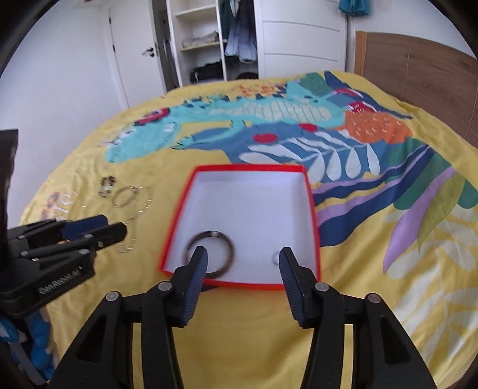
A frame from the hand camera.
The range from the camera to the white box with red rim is 30.3 centimeters.
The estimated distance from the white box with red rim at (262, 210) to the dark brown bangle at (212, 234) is 9.1 centimeters.
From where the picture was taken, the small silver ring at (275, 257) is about 24.8 centimeters away.
